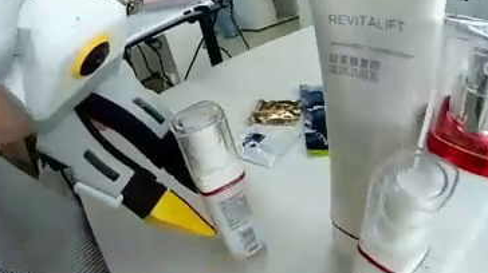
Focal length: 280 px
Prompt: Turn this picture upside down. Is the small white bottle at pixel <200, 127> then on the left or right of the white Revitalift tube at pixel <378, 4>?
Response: right

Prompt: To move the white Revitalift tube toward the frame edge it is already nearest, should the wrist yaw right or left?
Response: left

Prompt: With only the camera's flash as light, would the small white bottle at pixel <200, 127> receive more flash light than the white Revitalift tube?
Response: no

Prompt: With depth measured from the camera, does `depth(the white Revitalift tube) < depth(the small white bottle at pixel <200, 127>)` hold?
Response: yes

